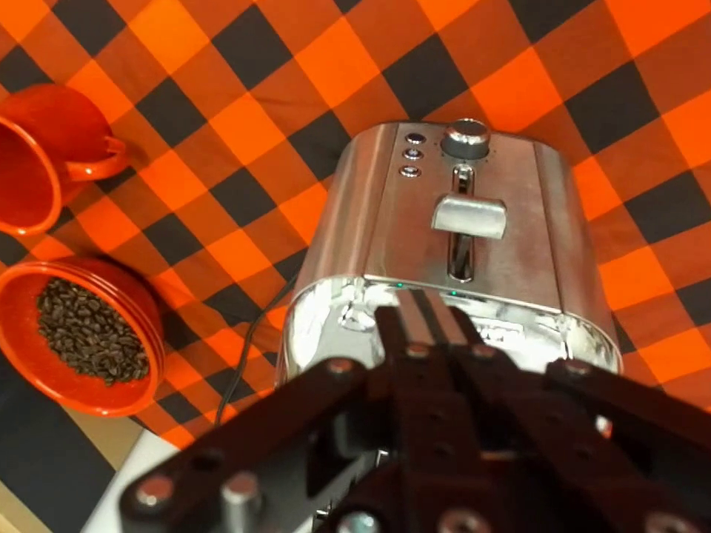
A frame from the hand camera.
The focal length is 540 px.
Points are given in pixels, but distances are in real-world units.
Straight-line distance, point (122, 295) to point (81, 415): 66.5 centimetres.
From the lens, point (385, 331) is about 15.2 centimetres away.
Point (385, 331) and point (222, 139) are 30.3 centimetres apart.
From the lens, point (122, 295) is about 43.8 centimetres away.
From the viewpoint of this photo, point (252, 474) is 9.0 centimetres away.
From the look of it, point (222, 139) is 41.0 centimetres from the camera.
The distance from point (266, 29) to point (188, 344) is 32.2 centimetres.
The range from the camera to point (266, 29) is 35.9 centimetres.
